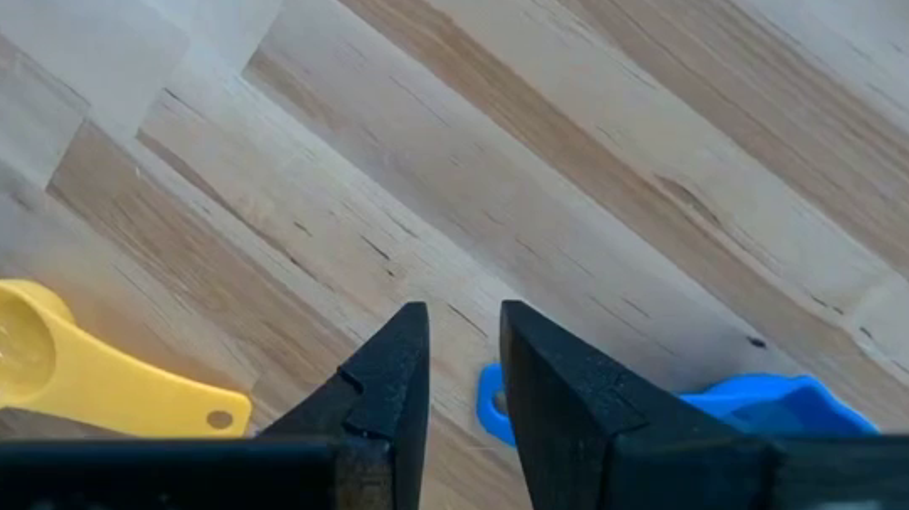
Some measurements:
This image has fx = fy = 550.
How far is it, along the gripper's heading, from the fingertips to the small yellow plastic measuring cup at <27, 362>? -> 3.9 inches
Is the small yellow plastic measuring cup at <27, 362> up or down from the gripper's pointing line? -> Down
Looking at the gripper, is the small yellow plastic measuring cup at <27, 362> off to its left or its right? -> Left
